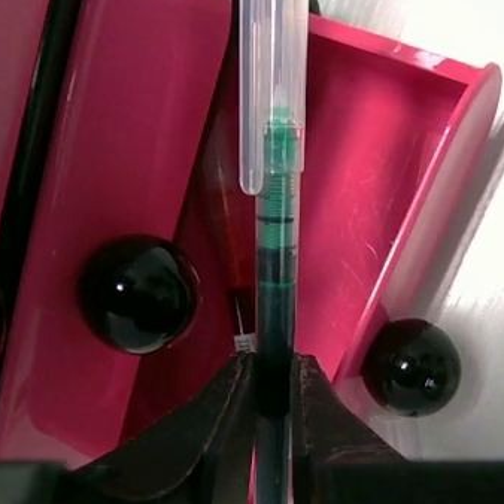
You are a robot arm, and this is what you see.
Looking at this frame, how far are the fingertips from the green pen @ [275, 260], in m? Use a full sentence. The separation between the fingertips and the green pen @ [275, 260] measures 0.030 m.
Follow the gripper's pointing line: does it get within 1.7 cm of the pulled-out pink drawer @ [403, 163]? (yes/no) no
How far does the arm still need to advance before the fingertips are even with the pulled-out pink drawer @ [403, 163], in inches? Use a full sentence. The pulled-out pink drawer @ [403, 163] lies ahead of the gripper tips, along the gripper axis, by 3.2 in.
